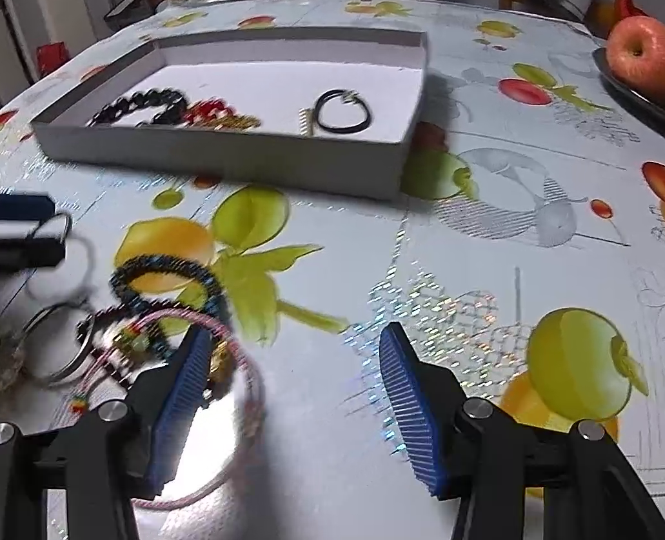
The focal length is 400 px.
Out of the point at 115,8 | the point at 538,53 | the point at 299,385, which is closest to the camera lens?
the point at 299,385

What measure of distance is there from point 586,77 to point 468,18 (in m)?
0.211

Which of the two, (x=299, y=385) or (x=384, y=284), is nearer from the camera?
(x=299, y=385)

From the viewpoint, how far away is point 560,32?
0.440 metres

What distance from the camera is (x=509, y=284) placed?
0.169 m

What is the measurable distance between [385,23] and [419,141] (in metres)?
0.300

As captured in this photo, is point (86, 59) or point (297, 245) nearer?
point (297, 245)

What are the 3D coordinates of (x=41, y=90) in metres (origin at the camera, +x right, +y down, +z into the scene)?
(-0.398, -0.244, 0.397)

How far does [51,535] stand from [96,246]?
0.155m

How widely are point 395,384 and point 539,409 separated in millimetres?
70

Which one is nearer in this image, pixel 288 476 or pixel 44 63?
pixel 288 476

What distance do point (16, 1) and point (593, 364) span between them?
9.735 ft

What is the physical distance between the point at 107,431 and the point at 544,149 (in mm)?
285

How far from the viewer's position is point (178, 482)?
0.383 feet

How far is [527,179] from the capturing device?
0.218 meters

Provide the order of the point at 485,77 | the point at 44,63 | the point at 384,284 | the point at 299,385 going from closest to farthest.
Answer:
the point at 299,385
the point at 384,284
the point at 485,77
the point at 44,63

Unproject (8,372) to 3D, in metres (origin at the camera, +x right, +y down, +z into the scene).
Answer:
(-0.150, 0.053, 0.136)

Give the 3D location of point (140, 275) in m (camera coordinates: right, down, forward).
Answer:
(-0.093, 0.004, 0.179)

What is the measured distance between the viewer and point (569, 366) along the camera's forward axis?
0.459ft

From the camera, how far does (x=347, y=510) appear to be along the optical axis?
112 millimetres

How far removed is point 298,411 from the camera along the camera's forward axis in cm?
13.6

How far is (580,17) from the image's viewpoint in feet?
2.583

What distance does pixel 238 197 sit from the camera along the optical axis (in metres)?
0.214
